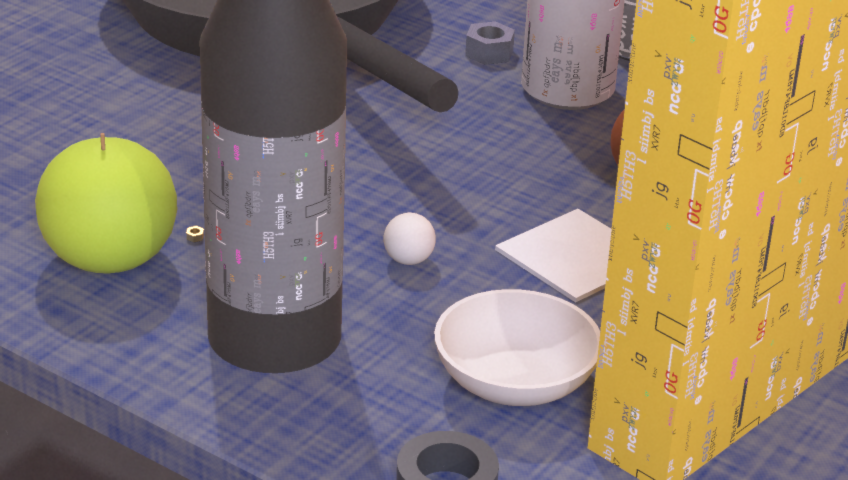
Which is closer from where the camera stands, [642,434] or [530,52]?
[642,434]

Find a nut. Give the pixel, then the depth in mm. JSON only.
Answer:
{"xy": [489, 43], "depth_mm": 1367}

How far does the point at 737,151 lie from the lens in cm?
89.3

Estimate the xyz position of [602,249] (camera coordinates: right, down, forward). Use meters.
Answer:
(0.109, 0.006, 1.173)

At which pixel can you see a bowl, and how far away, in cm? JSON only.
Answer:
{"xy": [517, 346], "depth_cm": 108.3}

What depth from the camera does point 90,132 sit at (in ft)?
4.178

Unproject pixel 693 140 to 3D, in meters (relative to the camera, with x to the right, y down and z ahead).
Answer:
(0.124, -0.046, 0.881)

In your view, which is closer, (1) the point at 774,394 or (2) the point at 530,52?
(1) the point at 774,394

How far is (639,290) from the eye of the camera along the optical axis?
943mm

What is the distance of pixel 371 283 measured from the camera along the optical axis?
113.8 centimetres

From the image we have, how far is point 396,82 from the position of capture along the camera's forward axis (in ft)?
4.043

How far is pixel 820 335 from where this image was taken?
3.447 feet

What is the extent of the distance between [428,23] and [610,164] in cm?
23.0

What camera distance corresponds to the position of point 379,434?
1.019m

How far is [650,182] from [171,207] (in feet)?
1.078

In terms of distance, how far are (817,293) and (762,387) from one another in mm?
58

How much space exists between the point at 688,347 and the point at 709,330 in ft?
0.055

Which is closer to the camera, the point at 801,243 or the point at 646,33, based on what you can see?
the point at 646,33

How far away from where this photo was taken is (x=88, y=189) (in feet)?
3.573
